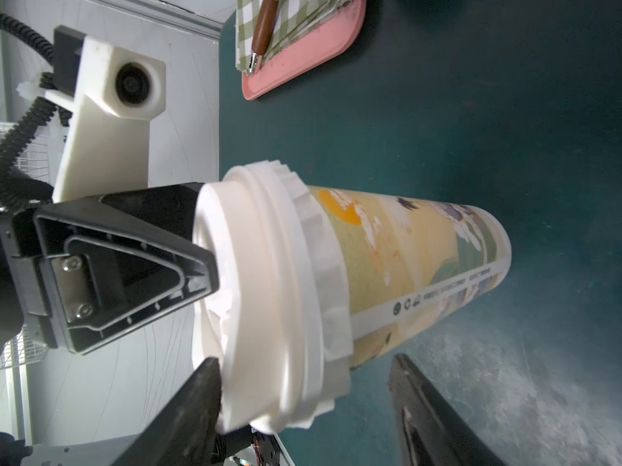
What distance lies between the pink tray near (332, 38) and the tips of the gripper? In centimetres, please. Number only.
33.2
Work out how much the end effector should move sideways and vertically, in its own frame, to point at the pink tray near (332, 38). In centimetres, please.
3.9 to the right, 12.4 up
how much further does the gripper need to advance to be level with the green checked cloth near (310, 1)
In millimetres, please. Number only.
358
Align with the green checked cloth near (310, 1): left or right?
right
